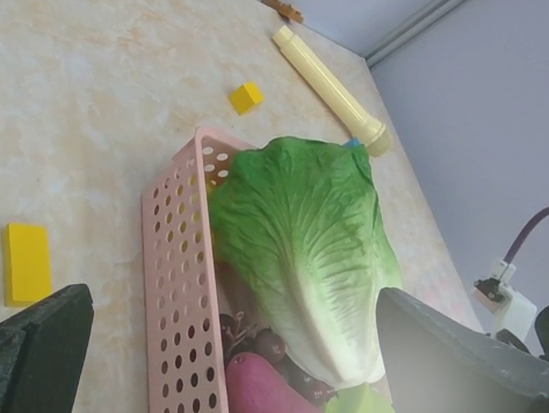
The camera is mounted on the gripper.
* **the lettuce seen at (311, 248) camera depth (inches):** 13
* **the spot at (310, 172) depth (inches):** 13
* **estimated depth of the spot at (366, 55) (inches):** 41
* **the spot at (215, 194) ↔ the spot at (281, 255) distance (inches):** 3
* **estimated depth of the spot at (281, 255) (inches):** 13
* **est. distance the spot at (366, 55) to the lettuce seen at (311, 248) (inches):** 32
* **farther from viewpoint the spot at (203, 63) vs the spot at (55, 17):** spot at (203, 63)
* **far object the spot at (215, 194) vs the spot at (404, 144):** spot at (404, 144)
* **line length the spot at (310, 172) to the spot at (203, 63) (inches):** 11
